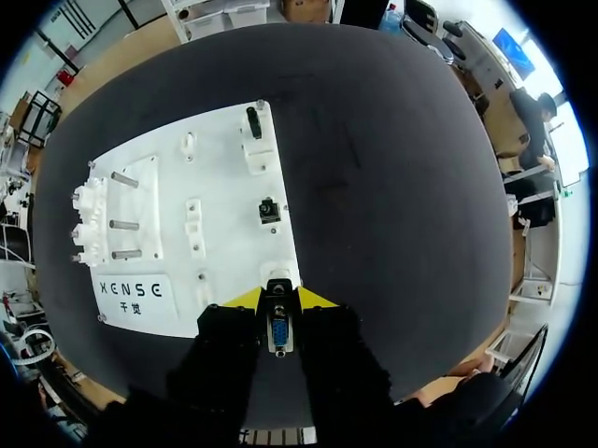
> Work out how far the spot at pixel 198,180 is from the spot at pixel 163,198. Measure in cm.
Around 4.6 cm, point to point.
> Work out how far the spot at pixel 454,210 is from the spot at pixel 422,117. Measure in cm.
Around 14.4 cm, point to point.
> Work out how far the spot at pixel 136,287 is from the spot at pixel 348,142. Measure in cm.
Around 29.8 cm, point to point.
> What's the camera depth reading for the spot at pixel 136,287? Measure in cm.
Roughly 17.0 cm.
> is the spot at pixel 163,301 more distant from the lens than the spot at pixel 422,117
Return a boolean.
False
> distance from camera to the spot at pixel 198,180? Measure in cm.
Estimated at 18.8 cm.
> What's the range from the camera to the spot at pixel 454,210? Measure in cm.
20.2 cm from the camera.
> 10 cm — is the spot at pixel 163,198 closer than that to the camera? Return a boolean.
False
